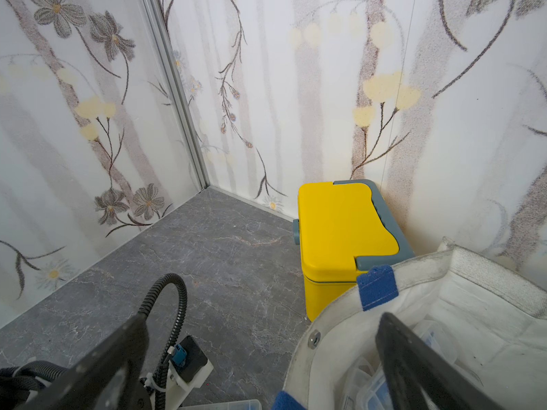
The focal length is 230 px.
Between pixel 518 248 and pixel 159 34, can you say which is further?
pixel 159 34

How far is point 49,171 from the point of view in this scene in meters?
0.516

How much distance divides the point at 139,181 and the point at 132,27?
15.22 inches

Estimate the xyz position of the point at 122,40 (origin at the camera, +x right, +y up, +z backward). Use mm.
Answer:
(-388, 393, -551)

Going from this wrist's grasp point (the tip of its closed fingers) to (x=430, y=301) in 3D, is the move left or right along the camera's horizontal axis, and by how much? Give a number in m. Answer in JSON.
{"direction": "right", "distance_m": 0.175}

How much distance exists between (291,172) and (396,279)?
0.417 m

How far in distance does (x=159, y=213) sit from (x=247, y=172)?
0.344 m

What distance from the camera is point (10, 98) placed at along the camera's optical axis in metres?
0.433

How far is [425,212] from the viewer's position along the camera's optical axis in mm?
474

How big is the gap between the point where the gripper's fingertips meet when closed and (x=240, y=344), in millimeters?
374

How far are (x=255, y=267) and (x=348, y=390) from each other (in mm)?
324

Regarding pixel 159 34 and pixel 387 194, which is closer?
pixel 387 194

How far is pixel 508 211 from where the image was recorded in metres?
0.399

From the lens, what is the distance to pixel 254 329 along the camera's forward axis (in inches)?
17.15

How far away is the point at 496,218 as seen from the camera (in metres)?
0.412

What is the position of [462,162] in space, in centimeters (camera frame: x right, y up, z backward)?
(30.6, 6.5, -40.0)

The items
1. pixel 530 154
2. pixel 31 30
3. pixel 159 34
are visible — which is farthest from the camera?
pixel 159 34

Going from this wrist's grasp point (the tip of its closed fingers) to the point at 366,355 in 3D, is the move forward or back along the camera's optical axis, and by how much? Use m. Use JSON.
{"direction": "forward", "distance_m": 0.171}

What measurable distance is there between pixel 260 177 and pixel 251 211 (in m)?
0.106

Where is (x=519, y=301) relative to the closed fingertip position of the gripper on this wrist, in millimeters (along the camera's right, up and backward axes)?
(211, -28, -115)

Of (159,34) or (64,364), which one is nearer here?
(64,364)

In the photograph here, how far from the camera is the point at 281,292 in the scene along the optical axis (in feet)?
1.618

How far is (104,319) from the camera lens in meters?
0.472

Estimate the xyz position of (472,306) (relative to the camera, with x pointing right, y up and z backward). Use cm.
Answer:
(19.4, -9.3, -24.4)

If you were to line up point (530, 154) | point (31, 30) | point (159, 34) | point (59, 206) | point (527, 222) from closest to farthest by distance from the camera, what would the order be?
point (530, 154), point (527, 222), point (31, 30), point (59, 206), point (159, 34)

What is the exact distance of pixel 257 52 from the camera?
0.499 m

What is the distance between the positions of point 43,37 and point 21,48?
1.87 inches
